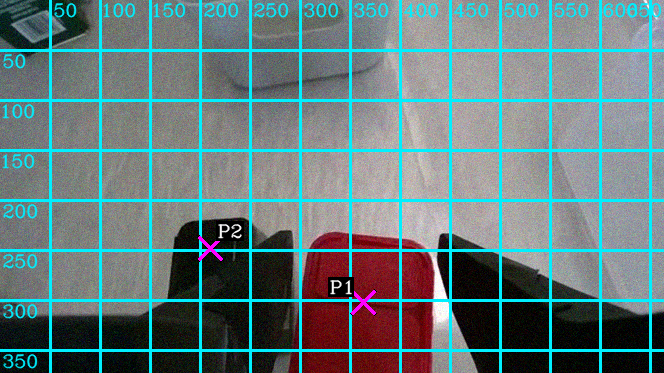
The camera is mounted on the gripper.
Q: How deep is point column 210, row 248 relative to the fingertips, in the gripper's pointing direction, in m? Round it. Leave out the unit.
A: 0.02
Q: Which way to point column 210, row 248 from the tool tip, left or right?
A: left
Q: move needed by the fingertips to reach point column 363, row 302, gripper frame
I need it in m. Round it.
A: left: 0.00, down: 0.02 and back: 0.00
